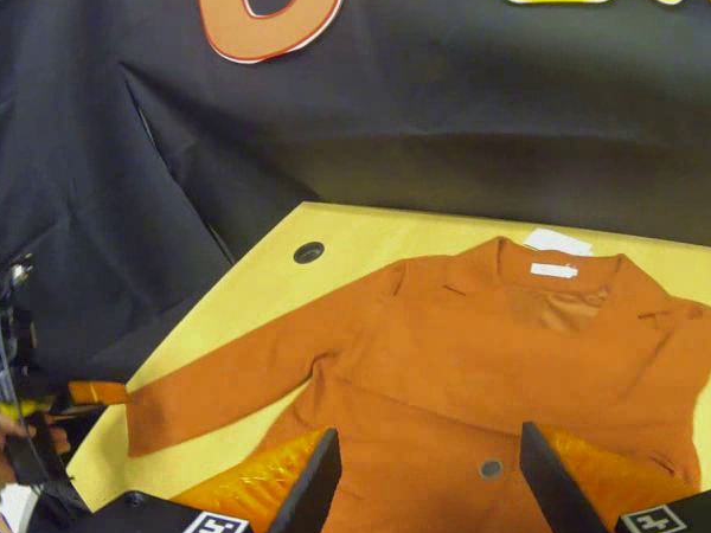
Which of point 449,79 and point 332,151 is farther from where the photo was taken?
point 332,151

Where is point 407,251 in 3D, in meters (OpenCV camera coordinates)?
(0.076, -0.025, 0.561)

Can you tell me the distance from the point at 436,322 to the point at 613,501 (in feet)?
1.121

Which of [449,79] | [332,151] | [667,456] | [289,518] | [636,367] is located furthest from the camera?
[332,151]

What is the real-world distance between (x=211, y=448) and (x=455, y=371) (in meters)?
0.298

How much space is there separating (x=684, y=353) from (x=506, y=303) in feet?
0.684

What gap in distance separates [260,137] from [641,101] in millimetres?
576

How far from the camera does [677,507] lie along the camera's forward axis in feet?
0.159

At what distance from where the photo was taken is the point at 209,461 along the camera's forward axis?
0.362 metres

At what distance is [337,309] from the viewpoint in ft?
1.611

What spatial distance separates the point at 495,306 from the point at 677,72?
0.353 meters

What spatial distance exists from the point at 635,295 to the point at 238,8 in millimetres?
676

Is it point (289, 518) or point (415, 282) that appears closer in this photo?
point (289, 518)

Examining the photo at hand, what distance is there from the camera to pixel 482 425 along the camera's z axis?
295mm

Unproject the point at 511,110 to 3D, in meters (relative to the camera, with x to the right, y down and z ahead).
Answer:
(0.167, -0.201, 0.370)

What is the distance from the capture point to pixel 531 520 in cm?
21.3

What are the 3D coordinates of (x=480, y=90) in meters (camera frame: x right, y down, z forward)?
(0.130, -0.226, 0.370)

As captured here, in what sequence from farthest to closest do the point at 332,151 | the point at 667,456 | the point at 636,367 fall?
the point at 332,151
the point at 636,367
the point at 667,456

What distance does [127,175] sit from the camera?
698 millimetres

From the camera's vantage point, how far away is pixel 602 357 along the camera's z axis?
30.0cm

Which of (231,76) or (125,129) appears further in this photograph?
(125,129)

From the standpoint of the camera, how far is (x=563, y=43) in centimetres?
27.2

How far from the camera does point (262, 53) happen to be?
461 mm
